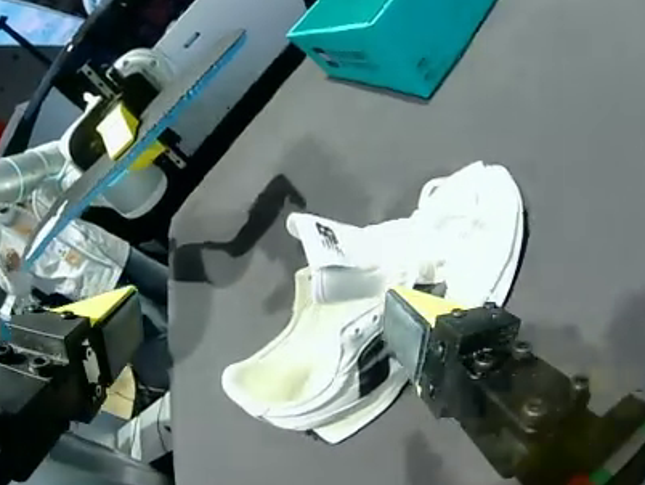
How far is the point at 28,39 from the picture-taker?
10.735ft

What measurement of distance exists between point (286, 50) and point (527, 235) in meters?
2.608

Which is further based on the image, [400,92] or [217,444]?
[400,92]

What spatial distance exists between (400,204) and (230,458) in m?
0.369

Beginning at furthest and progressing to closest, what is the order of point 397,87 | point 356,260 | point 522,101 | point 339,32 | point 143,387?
point 143,387
point 397,87
point 339,32
point 522,101
point 356,260

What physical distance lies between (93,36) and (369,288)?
2.767 meters

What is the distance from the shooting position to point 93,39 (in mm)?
1776

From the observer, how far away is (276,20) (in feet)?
7.201

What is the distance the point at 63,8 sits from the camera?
10.953 ft

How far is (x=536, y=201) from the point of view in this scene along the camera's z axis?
0.267 meters

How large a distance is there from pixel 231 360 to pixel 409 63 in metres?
0.472

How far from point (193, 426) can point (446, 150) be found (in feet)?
1.639

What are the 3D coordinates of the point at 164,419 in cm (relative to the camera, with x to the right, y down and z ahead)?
(-42.6, 55.4, 83.7)

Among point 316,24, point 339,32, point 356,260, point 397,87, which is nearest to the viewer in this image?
point 356,260

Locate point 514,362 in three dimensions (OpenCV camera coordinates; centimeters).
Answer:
(4.6, 3.0, 6.9)

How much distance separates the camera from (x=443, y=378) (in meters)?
0.082

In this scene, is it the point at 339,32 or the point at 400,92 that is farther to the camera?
the point at 400,92

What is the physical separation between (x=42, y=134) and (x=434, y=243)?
9.581 ft

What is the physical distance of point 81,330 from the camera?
6.6cm

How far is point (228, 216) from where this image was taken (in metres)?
0.713

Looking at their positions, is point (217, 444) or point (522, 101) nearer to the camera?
point (522, 101)

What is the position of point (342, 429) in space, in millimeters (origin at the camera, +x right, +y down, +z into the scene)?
(25, 172, 279)

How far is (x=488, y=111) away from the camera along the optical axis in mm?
347
